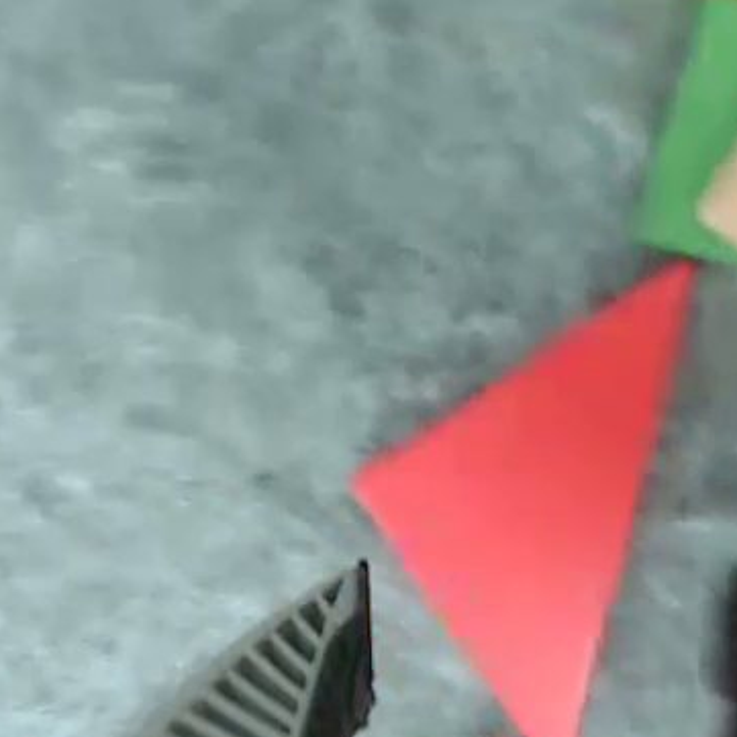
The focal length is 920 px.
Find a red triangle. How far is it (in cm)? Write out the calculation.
Location: (507, 505)
Edges: (381, 455), (632, 521)
Size in the image = sqrt((632 - 381)^2 + (521 - 455)^2) = 260 px
True size: about 4.5 cm
Distance from the camera = focal length * true size / size in the image = 920 * 4.5 / 260 = 15.9 cm
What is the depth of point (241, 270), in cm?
16.6
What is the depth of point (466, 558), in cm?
16.3
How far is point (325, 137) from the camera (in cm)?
15.8
